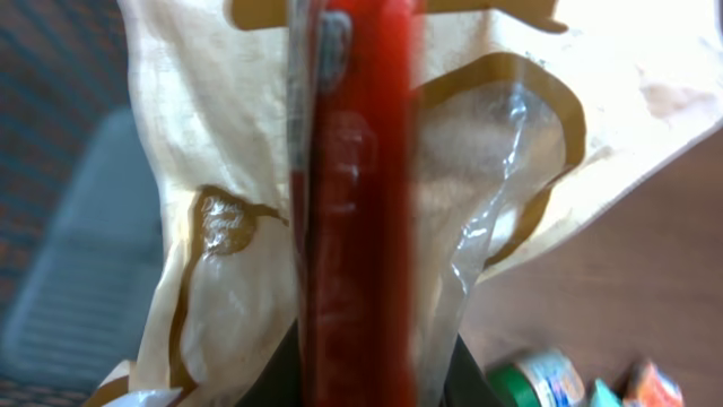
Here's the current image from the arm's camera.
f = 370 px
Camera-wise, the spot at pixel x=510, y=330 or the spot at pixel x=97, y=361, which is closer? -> The spot at pixel x=97, y=361.
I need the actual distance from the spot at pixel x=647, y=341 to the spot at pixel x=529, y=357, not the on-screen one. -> Approximately 187mm.
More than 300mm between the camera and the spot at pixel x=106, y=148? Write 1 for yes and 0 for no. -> 1
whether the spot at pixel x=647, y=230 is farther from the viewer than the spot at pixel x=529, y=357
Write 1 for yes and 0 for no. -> 1
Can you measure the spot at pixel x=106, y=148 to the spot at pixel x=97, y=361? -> Approximately 274mm.
